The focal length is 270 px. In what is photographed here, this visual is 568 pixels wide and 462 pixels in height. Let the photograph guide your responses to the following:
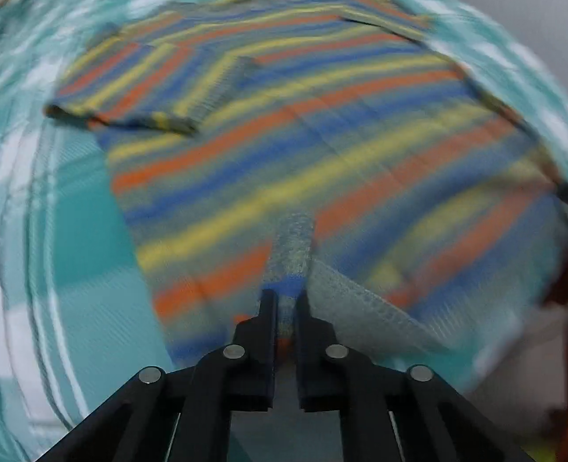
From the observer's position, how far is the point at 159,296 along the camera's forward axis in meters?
0.121

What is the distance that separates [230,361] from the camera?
73 millimetres

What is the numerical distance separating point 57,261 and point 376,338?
0.180 meters

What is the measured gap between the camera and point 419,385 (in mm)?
61

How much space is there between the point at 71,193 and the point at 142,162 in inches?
2.23

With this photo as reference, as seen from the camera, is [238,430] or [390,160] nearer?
[238,430]

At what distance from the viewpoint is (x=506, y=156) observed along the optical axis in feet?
0.570

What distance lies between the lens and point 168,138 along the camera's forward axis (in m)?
0.158

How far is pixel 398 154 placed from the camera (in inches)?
6.36

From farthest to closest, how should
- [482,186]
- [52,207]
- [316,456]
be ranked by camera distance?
[482,186] → [52,207] → [316,456]

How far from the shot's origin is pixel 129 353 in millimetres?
109

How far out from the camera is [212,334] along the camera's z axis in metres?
0.115

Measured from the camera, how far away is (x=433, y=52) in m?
0.227

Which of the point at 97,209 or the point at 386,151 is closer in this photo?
the point at 97,209

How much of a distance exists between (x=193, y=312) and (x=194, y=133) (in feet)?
0.367

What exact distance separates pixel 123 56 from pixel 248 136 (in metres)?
0.168

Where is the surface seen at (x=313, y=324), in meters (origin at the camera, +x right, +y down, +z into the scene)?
(0.010, 0.033, 0.093)

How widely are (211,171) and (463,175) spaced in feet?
0.555

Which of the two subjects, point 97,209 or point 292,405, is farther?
point 97,209

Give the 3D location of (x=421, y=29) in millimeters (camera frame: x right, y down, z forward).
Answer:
(181, -264, 252)

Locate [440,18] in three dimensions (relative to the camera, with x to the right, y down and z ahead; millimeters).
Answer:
(260, -349, 292)

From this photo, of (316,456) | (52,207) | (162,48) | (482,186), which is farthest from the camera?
(162,48)

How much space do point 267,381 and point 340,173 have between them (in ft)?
0.393
